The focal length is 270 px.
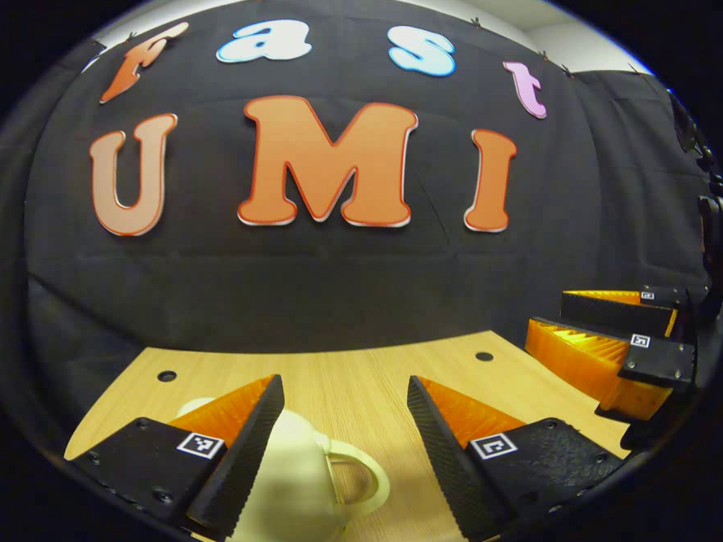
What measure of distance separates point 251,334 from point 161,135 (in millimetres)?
586

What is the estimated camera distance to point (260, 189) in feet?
1.524

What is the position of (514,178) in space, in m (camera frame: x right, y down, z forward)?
(0.445, -0.298, 0.607)

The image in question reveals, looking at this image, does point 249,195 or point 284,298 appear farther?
point 284,298

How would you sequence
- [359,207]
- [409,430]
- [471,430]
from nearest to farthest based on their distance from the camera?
[471,430] < [409,430] < [359,207]

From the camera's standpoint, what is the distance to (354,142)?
1.557 ft

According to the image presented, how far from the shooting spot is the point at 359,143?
0.478 metres

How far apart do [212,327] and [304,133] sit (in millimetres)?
563

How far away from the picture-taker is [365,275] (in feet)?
2.010

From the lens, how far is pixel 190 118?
353 millimetres

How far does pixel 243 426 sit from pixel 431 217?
1.982 ft

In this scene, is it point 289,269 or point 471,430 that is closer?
point 471,430

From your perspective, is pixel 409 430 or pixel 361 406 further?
pixel 361 406

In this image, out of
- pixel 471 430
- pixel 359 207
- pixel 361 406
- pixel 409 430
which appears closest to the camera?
pixel 471 430

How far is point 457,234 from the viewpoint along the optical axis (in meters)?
0.630

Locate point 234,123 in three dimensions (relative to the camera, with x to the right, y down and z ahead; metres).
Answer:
(-0.249, -0.337, 0.390)

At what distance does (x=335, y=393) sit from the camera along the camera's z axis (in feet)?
1.613

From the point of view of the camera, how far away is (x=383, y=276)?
627mm

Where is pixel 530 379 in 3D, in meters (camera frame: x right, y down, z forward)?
(0.424, 0.306, 0.486)

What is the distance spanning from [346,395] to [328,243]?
0.375 m

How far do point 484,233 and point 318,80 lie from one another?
0.600m

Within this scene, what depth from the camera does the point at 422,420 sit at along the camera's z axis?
4.32 inches

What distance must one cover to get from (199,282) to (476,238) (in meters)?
0.713
